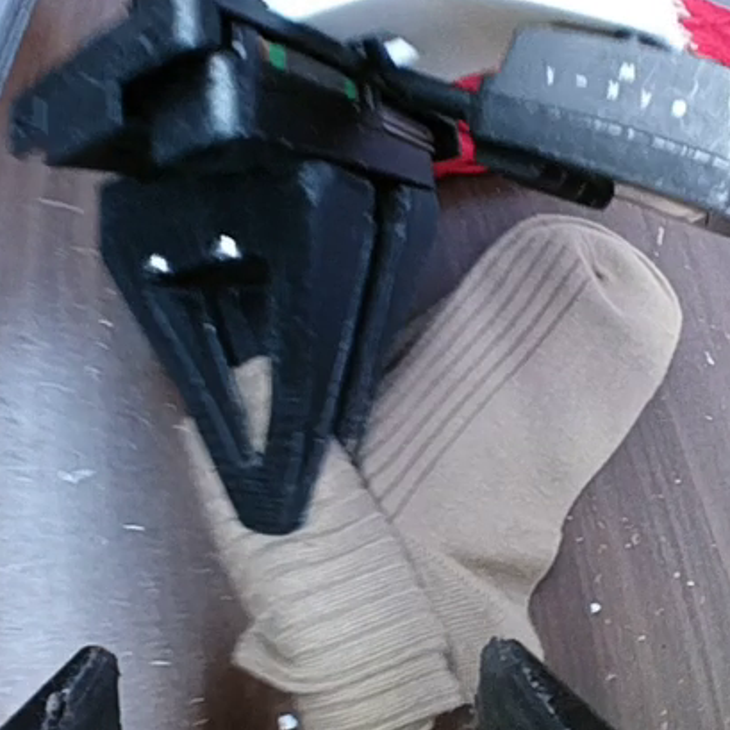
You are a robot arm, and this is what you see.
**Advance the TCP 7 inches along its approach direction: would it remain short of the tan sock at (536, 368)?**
Nope

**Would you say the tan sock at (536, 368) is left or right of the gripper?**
right

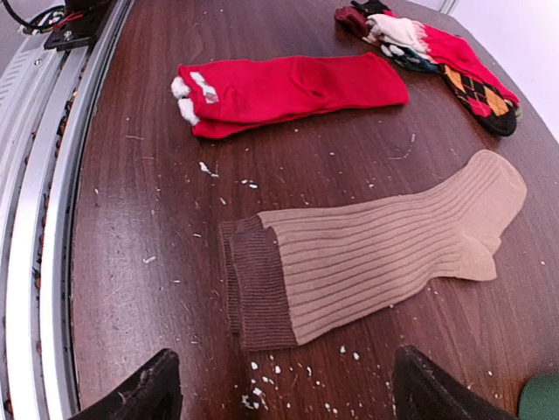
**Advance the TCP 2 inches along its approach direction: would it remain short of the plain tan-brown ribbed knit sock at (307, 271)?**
Yep

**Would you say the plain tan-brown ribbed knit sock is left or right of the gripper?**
right

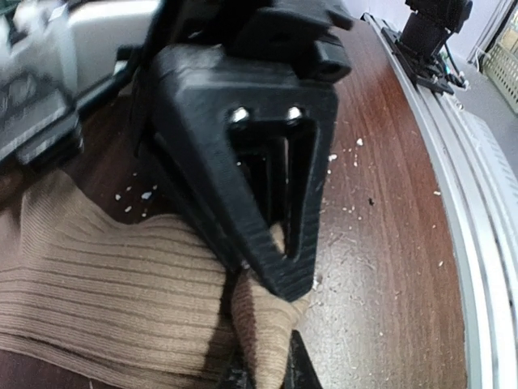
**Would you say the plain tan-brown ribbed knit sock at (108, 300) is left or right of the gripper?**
left

